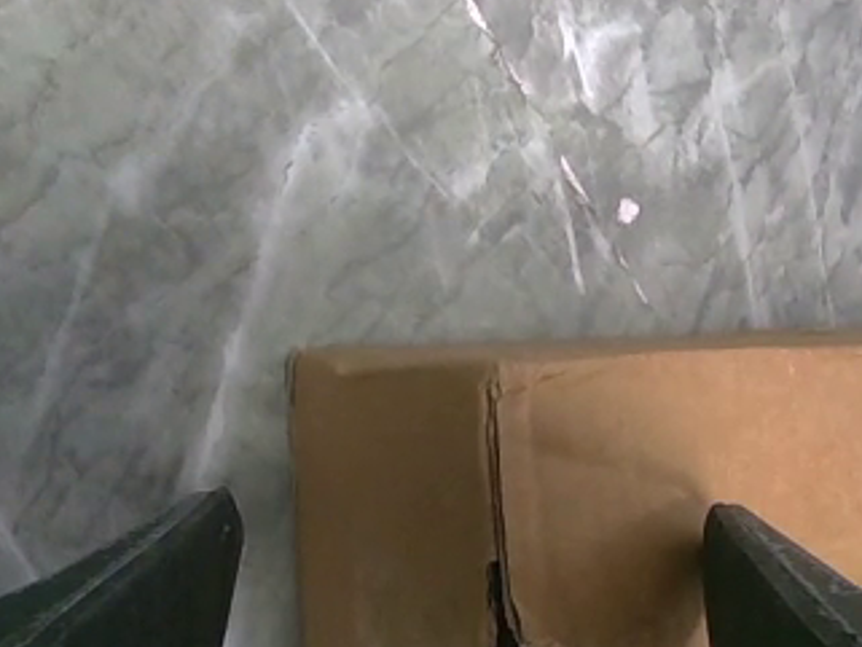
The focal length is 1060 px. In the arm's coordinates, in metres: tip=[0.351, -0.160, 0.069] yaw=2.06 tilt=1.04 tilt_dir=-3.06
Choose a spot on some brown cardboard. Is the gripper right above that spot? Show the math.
Brown cardboard: at (495, 498)
Going straight down, the gripper lands at: (464, 523)
Gap right in the image: about -0.003 m
Gap up in the image: about 0.004 m
Image right, in the arm's axes = (cos(yaw), sin(yaw)) = (cos(2.06), sin(2.06)) = (-0.470, 0.883)
Image up, in the arm's axes = (-sin(yaw), cos(yaw)) = (-0.883, -0.470)
Move = gap right * image right + gap up * image up = -0.003 * (-0.470, 0.883) + 0.004 * (-0.883, -0.470) = (-0.002, -0.005) m
Target = tip + move = (0.351, -0.160) + (-0.002, -0.005) = (0.349, -0.165) m
Distance to move = sqrt((-0.002)^2 + (-0.005)^2) = 0.005 m
Lined up (within 0.02 m)? 0.005 < 0.02, so yes
